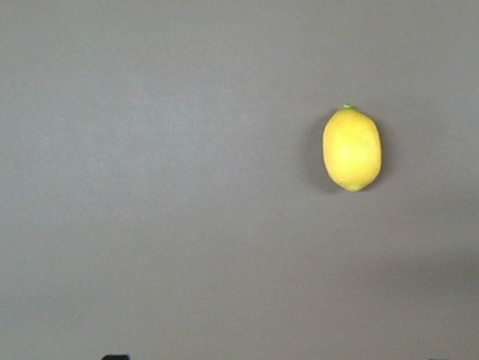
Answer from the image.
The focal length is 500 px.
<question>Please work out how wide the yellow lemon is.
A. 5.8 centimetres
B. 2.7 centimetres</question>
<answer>A</answer>
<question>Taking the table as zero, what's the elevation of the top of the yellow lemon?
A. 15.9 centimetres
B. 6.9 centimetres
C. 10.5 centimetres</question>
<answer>B</answer>
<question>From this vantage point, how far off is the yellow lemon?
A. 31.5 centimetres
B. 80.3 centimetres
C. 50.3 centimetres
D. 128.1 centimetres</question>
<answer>C</answer>
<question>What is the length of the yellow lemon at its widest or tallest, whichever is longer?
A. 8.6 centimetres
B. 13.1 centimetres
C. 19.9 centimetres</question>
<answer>A</answer>
